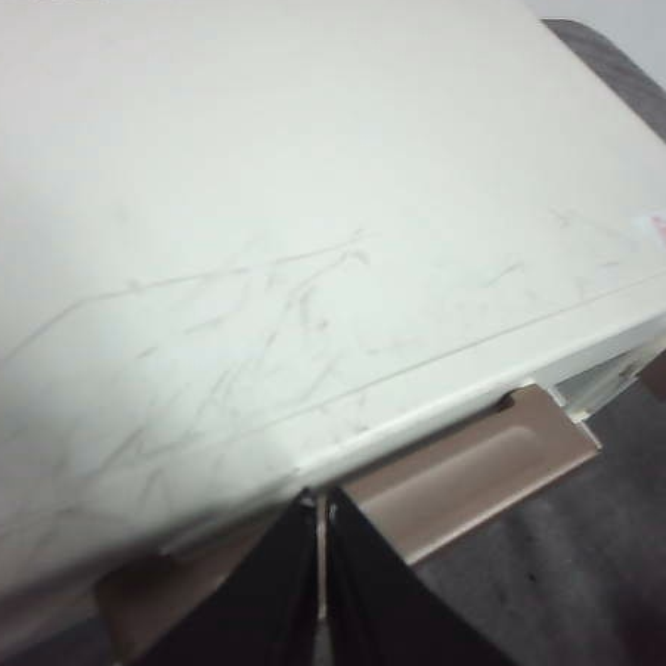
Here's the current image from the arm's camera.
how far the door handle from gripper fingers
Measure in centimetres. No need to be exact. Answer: 6
